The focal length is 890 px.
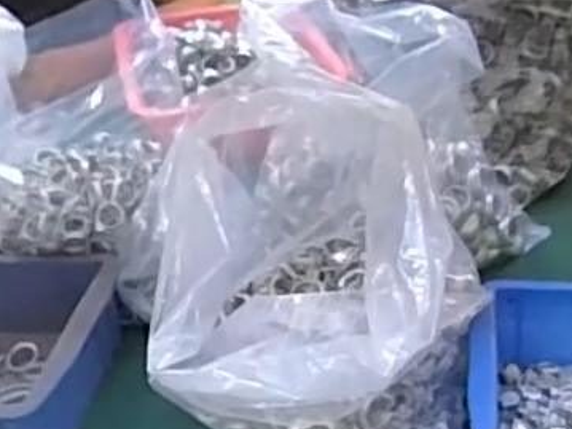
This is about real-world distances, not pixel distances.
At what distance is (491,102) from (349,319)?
38.2cm

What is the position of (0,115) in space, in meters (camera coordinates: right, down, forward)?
(-0.225, -0.078, 0.753)

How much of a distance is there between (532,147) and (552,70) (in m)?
0.07

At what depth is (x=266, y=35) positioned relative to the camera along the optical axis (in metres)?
0.67

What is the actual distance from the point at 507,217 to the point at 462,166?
0.255ft

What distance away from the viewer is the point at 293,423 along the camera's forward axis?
517mm

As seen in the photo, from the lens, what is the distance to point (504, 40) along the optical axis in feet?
2.56

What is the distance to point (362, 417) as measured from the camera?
0.51 meters

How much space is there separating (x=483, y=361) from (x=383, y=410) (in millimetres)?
68

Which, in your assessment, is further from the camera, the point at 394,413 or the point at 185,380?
the point at 394,413

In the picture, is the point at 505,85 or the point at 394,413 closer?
the point at 394,413

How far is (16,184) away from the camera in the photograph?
0.71 meters

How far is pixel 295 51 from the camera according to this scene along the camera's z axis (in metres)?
0.66

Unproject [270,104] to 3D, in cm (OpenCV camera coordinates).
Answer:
(-0.8, -6.4, 53.1)

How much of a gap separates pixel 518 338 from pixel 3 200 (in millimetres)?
399

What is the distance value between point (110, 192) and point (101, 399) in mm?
151

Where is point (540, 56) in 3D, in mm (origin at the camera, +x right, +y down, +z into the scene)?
(227, -140, 781)

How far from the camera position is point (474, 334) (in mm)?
547

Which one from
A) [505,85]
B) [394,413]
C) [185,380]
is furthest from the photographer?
[505,85]

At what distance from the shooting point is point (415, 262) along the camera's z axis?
1.532ft

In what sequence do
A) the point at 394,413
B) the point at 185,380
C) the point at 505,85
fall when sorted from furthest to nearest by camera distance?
the point at 505,85, the point at 394,413, the point at 185,380

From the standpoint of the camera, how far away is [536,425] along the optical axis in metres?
0.55
